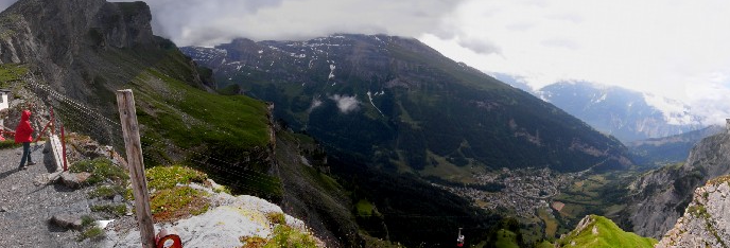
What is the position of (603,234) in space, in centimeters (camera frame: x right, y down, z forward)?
(2210, 1028, 4345)

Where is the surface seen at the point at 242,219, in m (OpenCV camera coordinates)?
(-5.07, 3.96, 19.46)

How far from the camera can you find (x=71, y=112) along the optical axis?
2870 inches

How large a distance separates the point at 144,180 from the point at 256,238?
10.1 metres

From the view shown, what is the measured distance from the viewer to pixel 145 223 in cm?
792

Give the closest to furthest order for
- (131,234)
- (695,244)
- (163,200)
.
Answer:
1. (131,234)
2. (163,200)
3. (695,244)

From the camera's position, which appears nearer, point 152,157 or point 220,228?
point 220,228

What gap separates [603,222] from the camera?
47.7m

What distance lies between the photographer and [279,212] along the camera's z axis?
22.7 meters

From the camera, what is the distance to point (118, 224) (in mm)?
17839

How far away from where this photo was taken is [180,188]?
22580 mm

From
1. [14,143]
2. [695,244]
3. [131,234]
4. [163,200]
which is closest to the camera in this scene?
[131,234]

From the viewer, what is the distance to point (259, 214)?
68.1 feet

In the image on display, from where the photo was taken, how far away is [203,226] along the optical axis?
1866cm

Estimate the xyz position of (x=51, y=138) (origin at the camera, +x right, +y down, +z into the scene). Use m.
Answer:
(-17.00, 0.77, 25.56)

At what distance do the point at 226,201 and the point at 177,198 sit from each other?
2128 mm

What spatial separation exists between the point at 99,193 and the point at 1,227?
11.6ft

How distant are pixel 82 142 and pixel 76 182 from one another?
23.9 ft

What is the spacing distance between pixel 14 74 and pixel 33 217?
2369 inches

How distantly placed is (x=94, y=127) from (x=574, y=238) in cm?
6978

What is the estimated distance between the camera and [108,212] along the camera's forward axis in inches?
733

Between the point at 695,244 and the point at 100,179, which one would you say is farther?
the point at 695,244

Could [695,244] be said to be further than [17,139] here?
Yes
